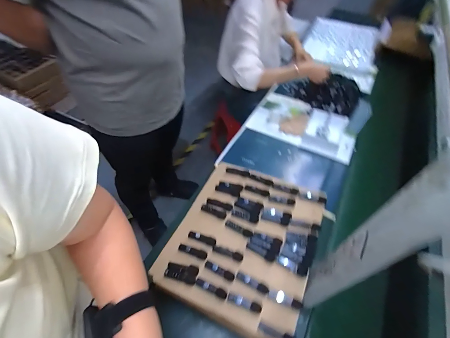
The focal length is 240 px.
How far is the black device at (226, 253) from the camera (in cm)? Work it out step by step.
Opposite edges: (213, 246), (243, 259)
Actual size ≈ 6.8 cm
Apparent size = √((243 - 213)² + (259 - 246)²) = 33 px
Depth = focal length · actual size / apparent size = 240 · 6.8 / 33 = 49.5 cm
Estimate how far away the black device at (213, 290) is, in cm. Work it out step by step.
Opposite edges: (196, 280), (226, 296)
Actual size ≈ 6.8 cm
Apparent size = √((226 - 196)² + (296 - 280)²) = 34 px
Depth = focal length · actual size / apparent size = 240 · 6.8 / 34 = 48.0 cm
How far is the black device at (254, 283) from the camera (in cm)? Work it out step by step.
Opposite edges: (236, 274), (269, 292)
Actual size ≈ 7.1 cm
Apparent size = √((269 - 236)² + (292 - 274)²) = 38 px
Depth = focal length · actual size / apparent size = 240 · 7.1 / 38 = 44.8 cm
